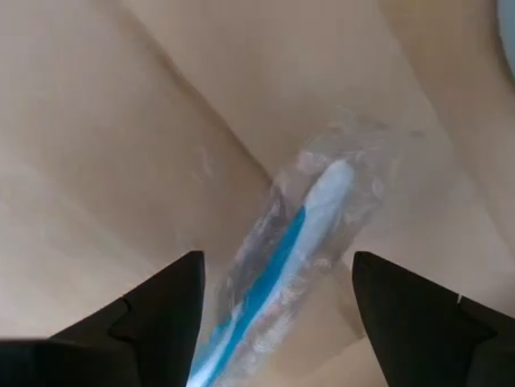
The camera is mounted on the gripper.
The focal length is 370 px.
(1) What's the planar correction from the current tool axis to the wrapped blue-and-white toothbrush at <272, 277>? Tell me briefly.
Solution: Needs 0.3 cm left and 0.1 cm down to point at the wrapped blue-and-white toothbrush at <272, 277>.
